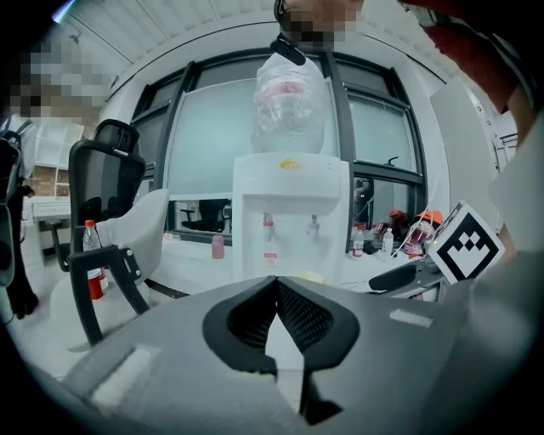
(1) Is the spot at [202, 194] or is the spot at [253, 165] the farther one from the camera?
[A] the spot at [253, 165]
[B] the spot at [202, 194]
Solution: [B]
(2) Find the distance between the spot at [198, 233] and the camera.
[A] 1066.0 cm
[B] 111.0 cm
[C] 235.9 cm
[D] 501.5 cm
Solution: [B]
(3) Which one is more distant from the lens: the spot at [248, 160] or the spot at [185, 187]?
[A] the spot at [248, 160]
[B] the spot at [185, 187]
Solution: [B]
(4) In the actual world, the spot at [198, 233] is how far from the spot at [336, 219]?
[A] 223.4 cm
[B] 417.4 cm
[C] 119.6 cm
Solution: [C]
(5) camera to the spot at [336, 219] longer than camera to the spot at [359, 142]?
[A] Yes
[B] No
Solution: [B]
